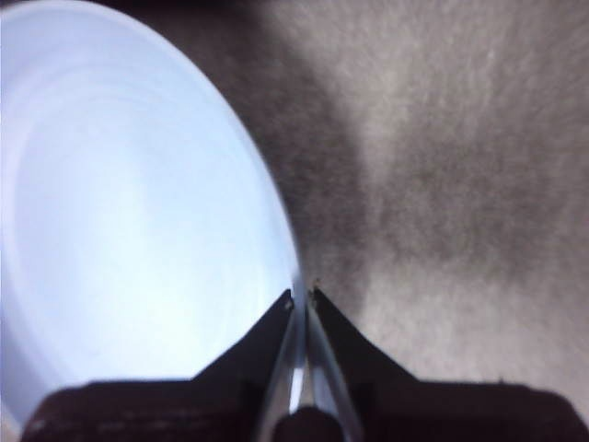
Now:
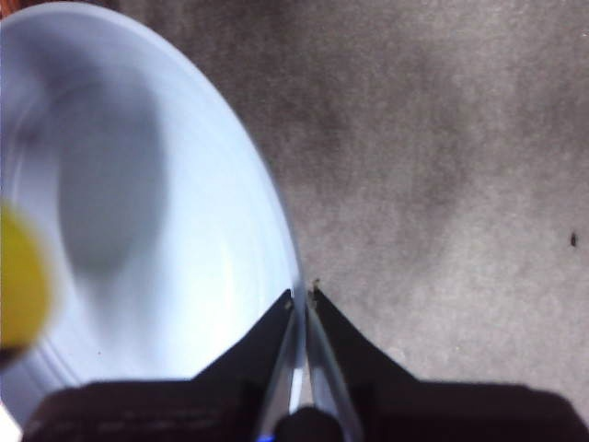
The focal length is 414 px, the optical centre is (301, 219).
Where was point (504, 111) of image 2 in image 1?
[418, 227]
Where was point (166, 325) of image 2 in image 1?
out of view
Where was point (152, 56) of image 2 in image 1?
moved
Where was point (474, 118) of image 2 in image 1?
[384, 231]
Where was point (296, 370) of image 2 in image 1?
moved
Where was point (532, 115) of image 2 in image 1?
[451, 235]
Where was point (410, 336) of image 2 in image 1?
out of view
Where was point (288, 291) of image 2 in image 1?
on the gripper
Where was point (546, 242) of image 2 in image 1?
hidden
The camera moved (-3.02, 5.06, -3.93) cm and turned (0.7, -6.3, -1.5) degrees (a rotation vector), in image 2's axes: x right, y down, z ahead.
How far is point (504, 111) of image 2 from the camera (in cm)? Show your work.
In image 1: (418, 227)
Lens distortion: small
Corrected for the turn = (418, 227) rotated by (-0.7, 6.3, 1.5) degrees = (469, 236)
Parallax in y = 236 - 111 = 125 px
Pixels from centre = 236 - 219 = 17 px
Depth = (focal length * move down - pixels from centre * move ahead) / parallax = (414 * 5.06 - 17 * (-3.93)) / 125 = (2094.84 - (-66.81)) / 125 = 2161.65 / 125 = 17.3 cm
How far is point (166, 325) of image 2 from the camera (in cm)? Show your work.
In image 1: out of view, so can't triangulate
Depth by eye ~ 17.4 cm
